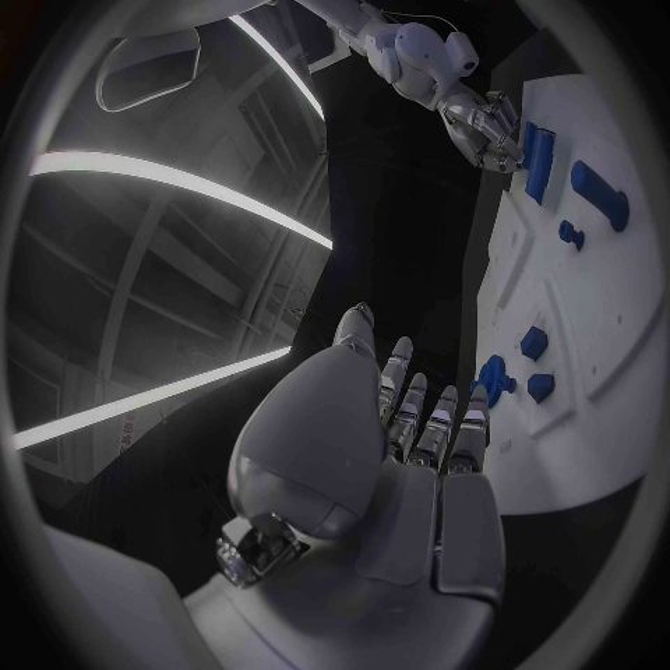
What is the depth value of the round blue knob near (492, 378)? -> about 0.18 m
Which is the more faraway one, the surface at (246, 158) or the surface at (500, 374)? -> the surface at (246, 158)
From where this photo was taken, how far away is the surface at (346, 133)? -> about 1.02 m
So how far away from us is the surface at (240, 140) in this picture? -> about 1.67 m
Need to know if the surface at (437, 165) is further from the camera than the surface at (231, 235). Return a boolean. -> false
